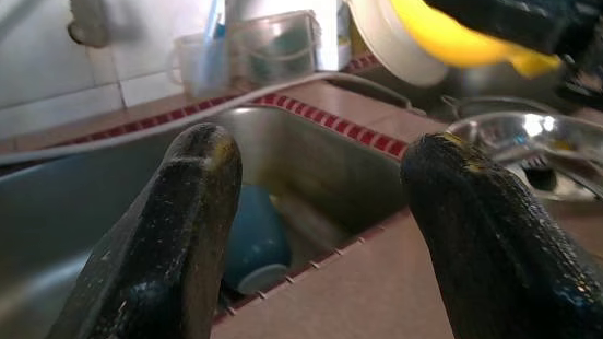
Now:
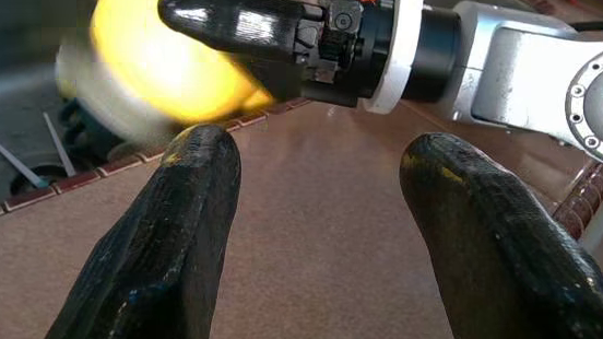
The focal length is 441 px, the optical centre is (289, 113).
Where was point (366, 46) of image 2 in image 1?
hidden
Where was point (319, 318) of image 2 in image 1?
out of view
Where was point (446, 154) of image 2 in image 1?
on the gripper
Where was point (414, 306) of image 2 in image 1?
out of view
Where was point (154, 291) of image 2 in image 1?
on the gripper
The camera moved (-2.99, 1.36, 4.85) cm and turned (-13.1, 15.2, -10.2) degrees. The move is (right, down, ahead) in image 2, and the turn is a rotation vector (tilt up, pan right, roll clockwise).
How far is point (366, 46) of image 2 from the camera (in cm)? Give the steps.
Same point in image 1: hidden, so can't triangulate
Depth: about 19.3 cm
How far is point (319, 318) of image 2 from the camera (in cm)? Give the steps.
Same point in image 1: out of view, so can't triangulate
Depth: about 15.8 cm
